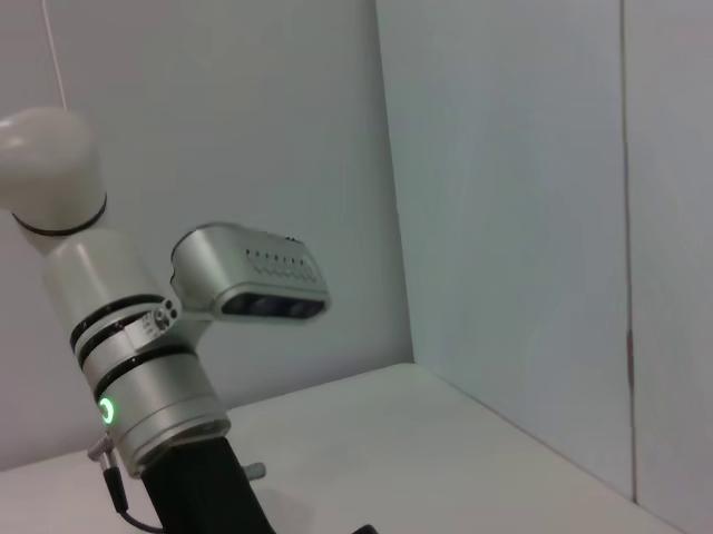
Input: Which lies at the greater depth: the white table at (423, 445) or the spot at (673, 140)?
Output: The white table at (423, 445)
Input: What distance is the spot at (680, 86) from the camera at?
Output: About 43.9 centimetres
Input: What depth would a depth sensor at the camera report for the spot at (75, 33)?
Output: About 69.2 centimetres
Input: Can you measure the white table at (423, 445) to the spot at (680, 86)?
Output: About 43.2 centimetres
Input: What's the 3D distance the spot at (75, 33) to the spot at (320, 451)?
Output: About 50.1 centimetres
Input: Estimate the real-world distance between the spot at (673, 140) and the spot at (485, 30).
Output: About 23.0 centimetres
Input: Range to the spot at (320, 451)?
Output: About 72.6 centimetres
Input: What depth would a depth sensor at the camera report for the spot at (140, 41)?
Output: About 72.0 centimetres
